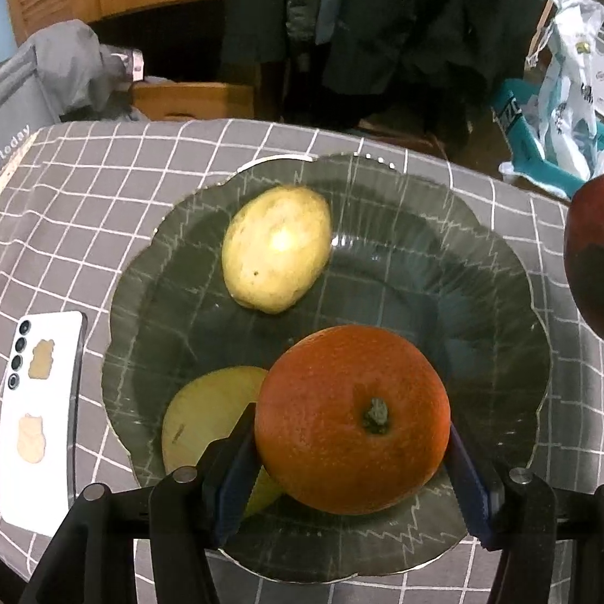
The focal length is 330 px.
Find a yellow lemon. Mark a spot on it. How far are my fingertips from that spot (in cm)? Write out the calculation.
Where the fingertips would meet: pixel (350, 409), depth ≈ 13.1 cm
Yellow lemon: pixel (275, 249), depth ≈ 16.7 cm
Ahead = object depth - fingertip depth = 16.7 - 13.1 = 3.6 cm
Right of the fingertips ≈ -3.9 cm
Down from the fingertips ≈ -7.2 cm
Distance = √(ahead² + right² + down²) = √(3.6² + (-3.9)² + (-7.2)²) = 8.9 cm
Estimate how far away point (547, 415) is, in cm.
18.1
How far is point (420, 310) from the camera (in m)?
0.218
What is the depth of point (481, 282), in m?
0.199
